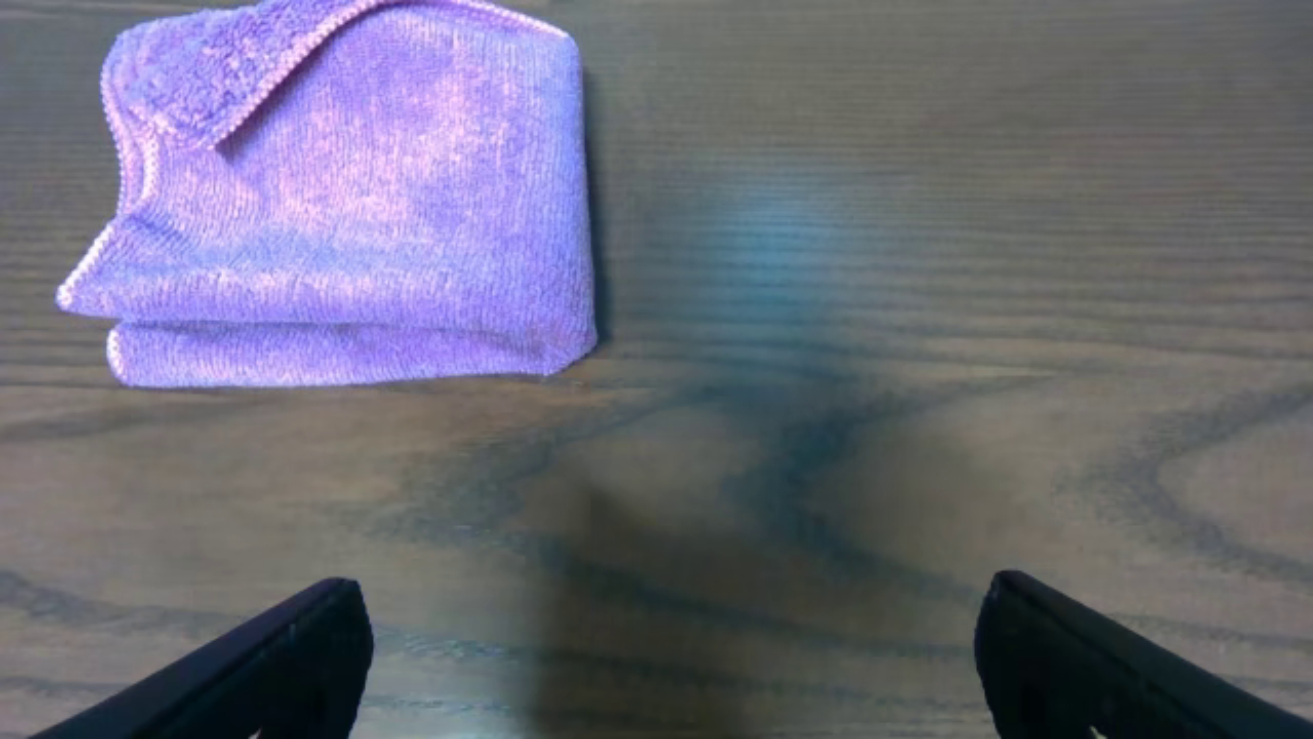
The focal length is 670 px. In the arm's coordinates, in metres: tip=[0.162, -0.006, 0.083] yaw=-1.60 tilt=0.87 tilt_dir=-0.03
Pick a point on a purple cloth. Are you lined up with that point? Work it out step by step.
Purple cloth: pixel (339, 245)
Going straight down, the gripper lands at: (655, 636)
Gap right in the image: about -0.096 m
Gap up in the image: about 0.105 m
Image right, in the arm's axes = (cos(yaw), sin(yaw)) = (cos(-1.60), sin(-1.60)) = (-0.029, -1.000)
Image up, in the arm's axes = (-sin(yaw), cos(yaw)) = (1.000, -0.029)
Move = gap right * image right + gap up * image up = -0.096 * (-0.029, -1.000) + 0.105 * (1.000, -0.029) = (0.108, 0.093) m
Target = tip + move = (0.162, -0.006) + (0.108, 0.093) = (0.270, 0.087) m
Length of the move = sqrt(0.108^2 + 0.093^2) = 0.143 m
Lined up (within 0.02 m)? 0.143 >= 0.02, so no
